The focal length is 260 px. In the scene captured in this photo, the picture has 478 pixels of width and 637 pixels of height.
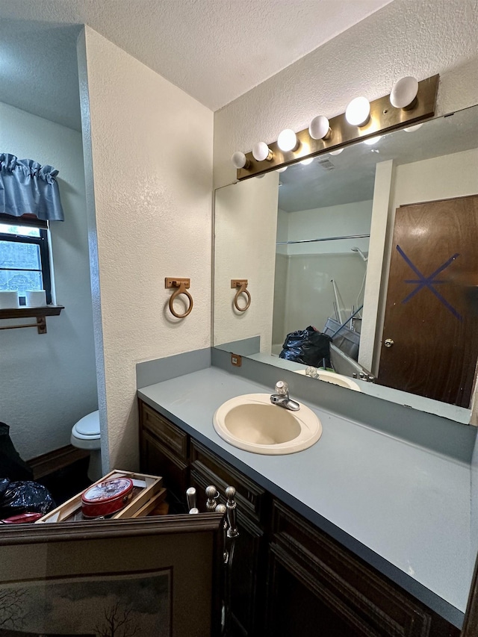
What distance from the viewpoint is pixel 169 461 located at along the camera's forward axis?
1.19 meters

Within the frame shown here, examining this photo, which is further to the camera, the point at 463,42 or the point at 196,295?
the point at 196,295

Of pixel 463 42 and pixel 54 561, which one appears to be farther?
pixel 463 42

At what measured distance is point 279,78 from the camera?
1.21m

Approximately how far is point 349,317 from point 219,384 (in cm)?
77

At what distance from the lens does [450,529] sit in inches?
24.2

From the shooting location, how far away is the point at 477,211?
32.6 inches

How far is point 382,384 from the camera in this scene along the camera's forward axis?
105 cm

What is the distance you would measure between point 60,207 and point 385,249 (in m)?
1.98

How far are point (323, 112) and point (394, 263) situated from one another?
28.3 inches

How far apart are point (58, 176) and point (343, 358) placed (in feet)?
7.31

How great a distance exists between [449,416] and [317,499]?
1.86 ft

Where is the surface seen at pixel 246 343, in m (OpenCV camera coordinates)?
(0.04, 0.15, 1.58)

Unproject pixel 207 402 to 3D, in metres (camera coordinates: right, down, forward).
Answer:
(-0.15, 0.40, 1.23)

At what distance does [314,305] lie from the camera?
130cm

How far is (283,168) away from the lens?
50.3 inches

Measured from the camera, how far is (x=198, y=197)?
150 centimetres

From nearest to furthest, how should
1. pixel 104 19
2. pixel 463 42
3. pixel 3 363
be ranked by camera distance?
pixel 463 42
pixel 104 19
pixel 3 363

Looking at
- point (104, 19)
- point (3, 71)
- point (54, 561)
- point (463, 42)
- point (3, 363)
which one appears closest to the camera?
point (54, 561)

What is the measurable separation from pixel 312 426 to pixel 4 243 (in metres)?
2.16

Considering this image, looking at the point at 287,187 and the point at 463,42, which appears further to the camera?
the point at 287,187

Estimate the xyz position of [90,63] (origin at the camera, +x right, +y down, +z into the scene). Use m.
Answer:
(-0.60, -1.03, 1.03)

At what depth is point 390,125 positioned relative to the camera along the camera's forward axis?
3.06ft
